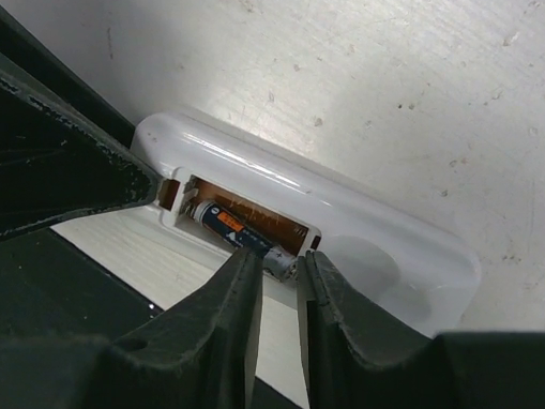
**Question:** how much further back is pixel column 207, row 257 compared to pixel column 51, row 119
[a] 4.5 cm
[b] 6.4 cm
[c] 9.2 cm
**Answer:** a

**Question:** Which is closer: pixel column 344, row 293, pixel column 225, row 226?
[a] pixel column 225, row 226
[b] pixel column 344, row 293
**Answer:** b

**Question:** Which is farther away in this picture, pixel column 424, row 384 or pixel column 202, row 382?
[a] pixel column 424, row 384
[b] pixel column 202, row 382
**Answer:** b

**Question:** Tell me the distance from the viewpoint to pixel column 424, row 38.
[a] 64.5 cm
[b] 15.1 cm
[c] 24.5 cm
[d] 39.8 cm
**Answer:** b

